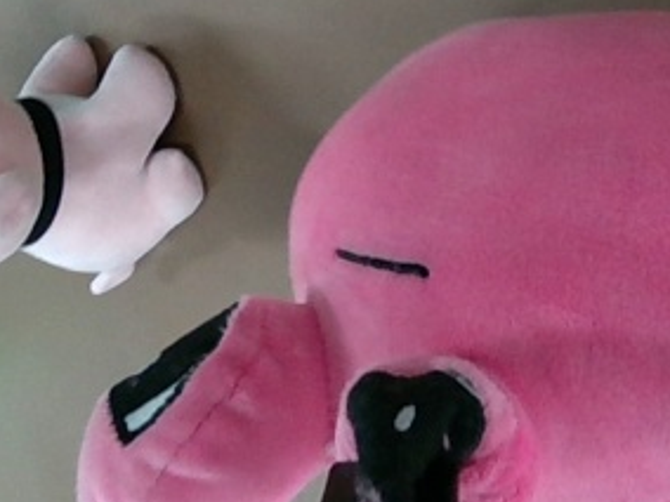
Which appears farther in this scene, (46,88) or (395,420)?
(46,88)

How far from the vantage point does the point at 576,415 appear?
0.565 ft

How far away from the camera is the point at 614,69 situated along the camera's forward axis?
0.697 feet

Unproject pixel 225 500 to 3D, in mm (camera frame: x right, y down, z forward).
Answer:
(-20, 47, 180)

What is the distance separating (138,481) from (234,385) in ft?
0.08

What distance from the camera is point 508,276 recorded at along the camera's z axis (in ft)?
0.60

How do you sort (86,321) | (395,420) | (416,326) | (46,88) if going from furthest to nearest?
(86,321) > (46,88) > (416,326) > (395,420)

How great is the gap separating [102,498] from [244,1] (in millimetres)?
296

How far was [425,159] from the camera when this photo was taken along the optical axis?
0.20 meters

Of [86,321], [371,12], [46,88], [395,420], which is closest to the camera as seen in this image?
[395,420]

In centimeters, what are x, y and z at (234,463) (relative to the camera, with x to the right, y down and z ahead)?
(-1.8, 4.0, 18.1)

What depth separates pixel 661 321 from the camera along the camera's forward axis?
0.18 m

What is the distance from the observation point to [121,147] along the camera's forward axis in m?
0.46

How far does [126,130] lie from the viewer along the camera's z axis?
0.46 metres

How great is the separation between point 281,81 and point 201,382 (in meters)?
0.27

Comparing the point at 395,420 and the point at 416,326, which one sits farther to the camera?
the point at 416,326

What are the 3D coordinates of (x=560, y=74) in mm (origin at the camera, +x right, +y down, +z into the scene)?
(55, -43, 215)

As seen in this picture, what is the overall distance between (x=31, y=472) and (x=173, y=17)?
48.6cm

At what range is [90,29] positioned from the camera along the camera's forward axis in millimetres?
499

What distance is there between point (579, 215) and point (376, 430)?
6.8 cm

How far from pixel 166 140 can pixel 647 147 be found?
0.35 meters

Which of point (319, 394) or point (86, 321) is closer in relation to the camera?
point (319, 394)

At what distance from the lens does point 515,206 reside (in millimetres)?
189
